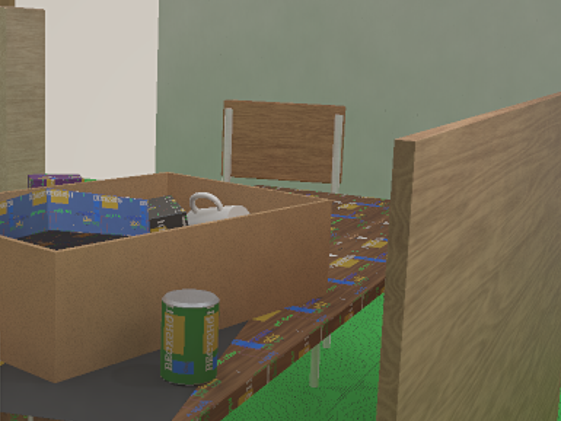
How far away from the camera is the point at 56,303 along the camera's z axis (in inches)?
45.07

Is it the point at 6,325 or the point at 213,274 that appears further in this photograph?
the point at 213,274

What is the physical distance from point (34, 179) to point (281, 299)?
1.754ft

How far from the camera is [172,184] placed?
182.4 centimetres

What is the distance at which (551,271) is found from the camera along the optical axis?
6.629 feet

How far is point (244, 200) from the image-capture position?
5.623ft

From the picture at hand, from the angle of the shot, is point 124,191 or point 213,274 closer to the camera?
point 213,274

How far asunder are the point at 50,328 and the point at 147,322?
6.46 inches

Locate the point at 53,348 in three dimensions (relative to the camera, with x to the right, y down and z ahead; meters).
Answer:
(-0.287, 0.175, 1.157)

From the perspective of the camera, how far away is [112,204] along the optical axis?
50.70 inches

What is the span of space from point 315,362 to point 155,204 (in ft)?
4.577

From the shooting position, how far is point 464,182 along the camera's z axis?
1.057 m

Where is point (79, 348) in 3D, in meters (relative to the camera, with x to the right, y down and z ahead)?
(-0.260, 0.179, 1.187)

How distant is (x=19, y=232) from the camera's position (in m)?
1.230

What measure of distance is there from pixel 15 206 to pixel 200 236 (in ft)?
0.876

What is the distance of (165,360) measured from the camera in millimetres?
1177

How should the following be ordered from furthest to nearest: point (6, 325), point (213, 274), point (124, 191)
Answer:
1. point (124, 191)
2. point (213, 274)
3. point (6, 325)
